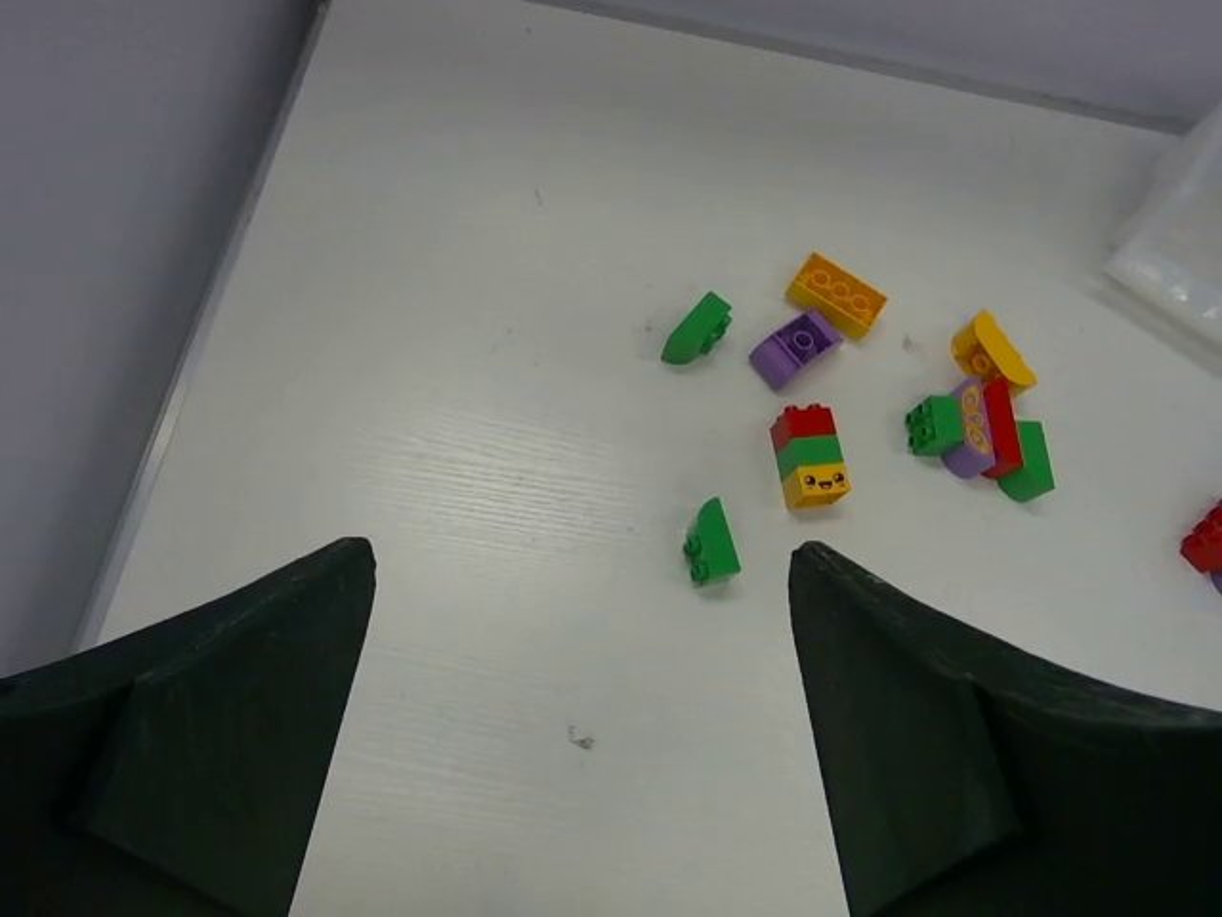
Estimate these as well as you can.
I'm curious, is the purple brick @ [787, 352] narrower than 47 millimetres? Yes.
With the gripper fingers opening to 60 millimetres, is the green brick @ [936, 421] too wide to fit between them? No.
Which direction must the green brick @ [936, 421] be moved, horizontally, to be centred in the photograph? Left.
